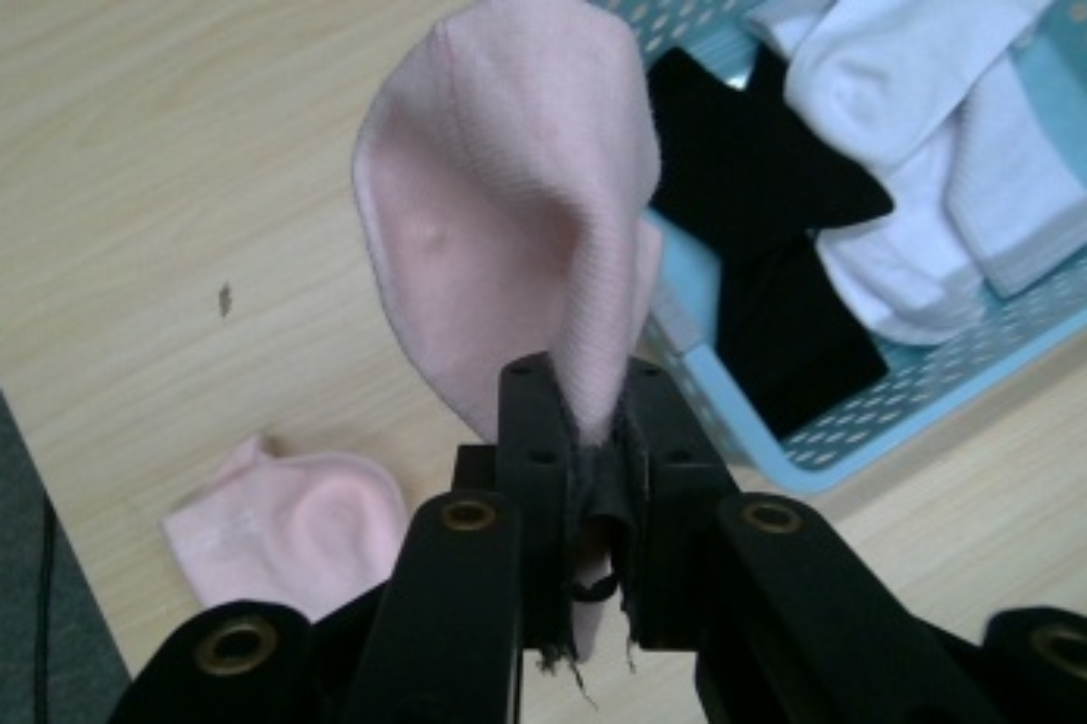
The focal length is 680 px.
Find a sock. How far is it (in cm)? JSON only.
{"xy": [1025, 211], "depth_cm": 33.3}
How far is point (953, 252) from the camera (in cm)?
33.4
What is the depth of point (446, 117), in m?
0.096
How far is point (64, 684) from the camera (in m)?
0.910
